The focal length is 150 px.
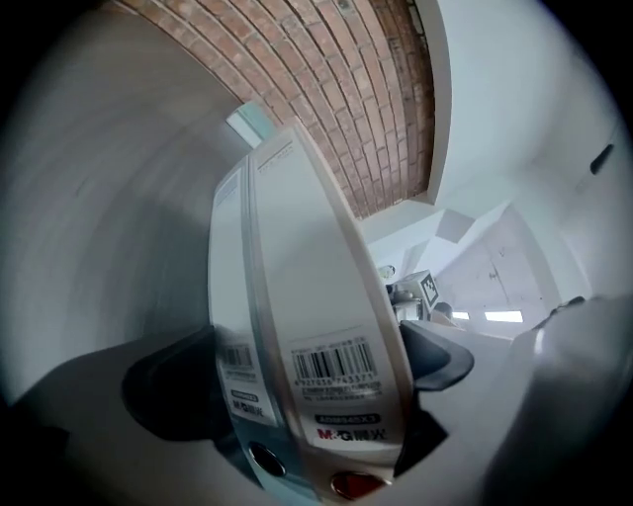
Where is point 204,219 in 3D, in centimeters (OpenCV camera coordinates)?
(-11.1, -3.4, 13.0)

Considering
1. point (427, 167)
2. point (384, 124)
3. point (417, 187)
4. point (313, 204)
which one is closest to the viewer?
point (313, 204)

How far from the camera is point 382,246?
102.8 centimetres

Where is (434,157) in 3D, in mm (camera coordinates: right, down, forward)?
(634, -500, 573)

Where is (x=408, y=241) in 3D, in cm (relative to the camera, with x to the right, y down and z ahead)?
(76.0, -9.0, 106.8)

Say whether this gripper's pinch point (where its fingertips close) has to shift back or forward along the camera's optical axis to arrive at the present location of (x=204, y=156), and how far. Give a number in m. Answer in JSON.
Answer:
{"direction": "forward", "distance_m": 0.041}

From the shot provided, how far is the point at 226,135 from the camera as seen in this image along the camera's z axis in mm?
210

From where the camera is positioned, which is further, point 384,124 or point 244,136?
point 384,124

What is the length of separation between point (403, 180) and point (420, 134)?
0.942 ft

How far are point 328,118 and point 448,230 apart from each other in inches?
45.60

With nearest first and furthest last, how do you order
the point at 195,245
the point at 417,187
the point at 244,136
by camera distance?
the point at 195,245 → the point at 244,136 → the point at 417,187

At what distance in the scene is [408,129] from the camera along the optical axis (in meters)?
0.49

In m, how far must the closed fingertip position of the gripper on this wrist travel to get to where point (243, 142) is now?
0.35

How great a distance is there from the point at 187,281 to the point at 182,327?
3.6 cm

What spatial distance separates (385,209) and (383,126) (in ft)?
1.91

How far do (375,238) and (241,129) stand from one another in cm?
92.0

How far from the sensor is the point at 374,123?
46.7 centimetres

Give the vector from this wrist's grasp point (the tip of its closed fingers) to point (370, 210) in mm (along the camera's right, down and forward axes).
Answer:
(380, -347, 850)

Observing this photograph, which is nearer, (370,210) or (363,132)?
(363,132)

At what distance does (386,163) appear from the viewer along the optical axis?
653mm

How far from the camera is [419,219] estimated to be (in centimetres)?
84.2

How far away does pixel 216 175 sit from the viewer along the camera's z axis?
0.16 m

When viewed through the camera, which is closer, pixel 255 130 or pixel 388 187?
pixel 255 130

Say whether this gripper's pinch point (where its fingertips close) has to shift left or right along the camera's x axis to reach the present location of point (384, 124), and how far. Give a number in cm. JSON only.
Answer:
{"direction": "right", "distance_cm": 28.8}

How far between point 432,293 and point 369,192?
73.4 centimetres

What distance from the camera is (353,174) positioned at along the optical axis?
68.6cm

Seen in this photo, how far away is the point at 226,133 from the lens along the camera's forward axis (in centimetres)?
20.8
